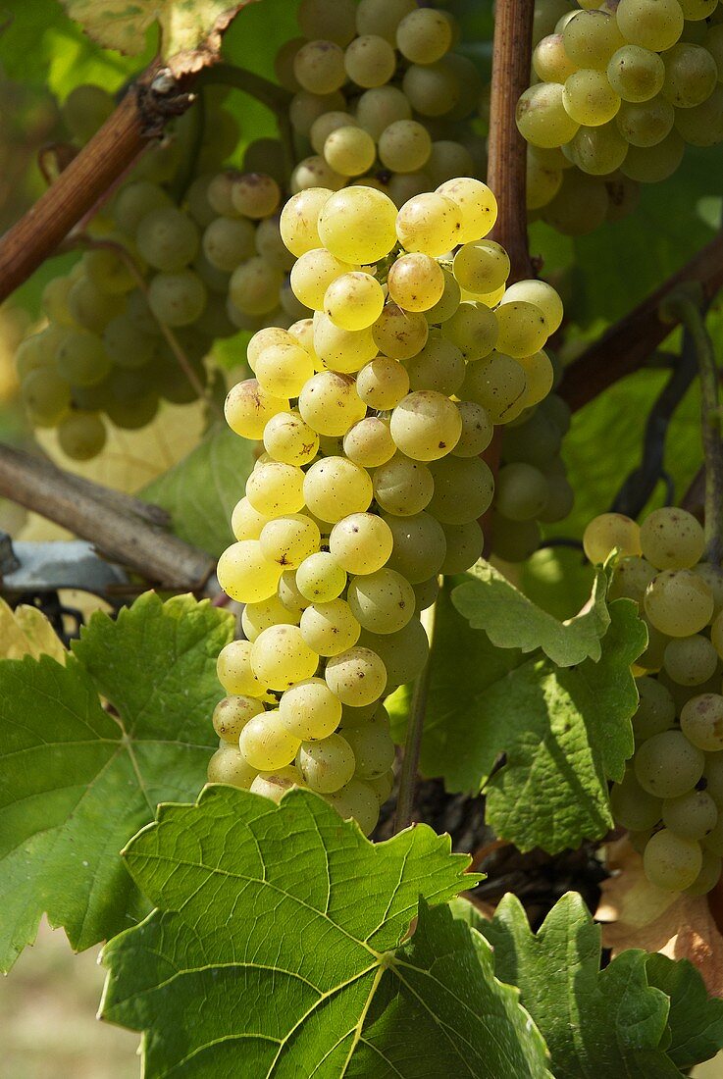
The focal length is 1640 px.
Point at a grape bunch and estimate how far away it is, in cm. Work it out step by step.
Position in the image: (365, 475)
Opposite edges: (279, 794), (445, 183)
Apparent size = √((445 − 279)² + (794 − 183)²) = 633 px
Actual size ≈ 13.6 cm
Depth = focal length × actual size / apparent size = 1640 × 13.6 / 633 = 35.2 cm
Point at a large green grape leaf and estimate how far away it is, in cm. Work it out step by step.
Position in the image: (530, 729)
Opposite edges: (400, 692), (623, 772)
Apparent size = √((623 − 400)² + (772 − 692)²) = 237 px
Actual size ≈ 5.8 cm
Depth = focal length × actual size / apparent size = 1640 × 5.8 / 237 = 40.1 cm
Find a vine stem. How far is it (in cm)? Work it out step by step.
Position in the image: (413, 734)
Opposite edges: (400, 831), (433, 604)
Apparent size = √((433 − 400)² + (831 − 604)²) = 229 px
Actual size ≈ 5.6 cm
Depth = focal length × actual size / apparent size = 1640 × 5.6 / 229 = 40.1 cm
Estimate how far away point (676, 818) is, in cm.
38.5
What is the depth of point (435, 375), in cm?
34.9
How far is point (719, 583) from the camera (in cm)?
39.4
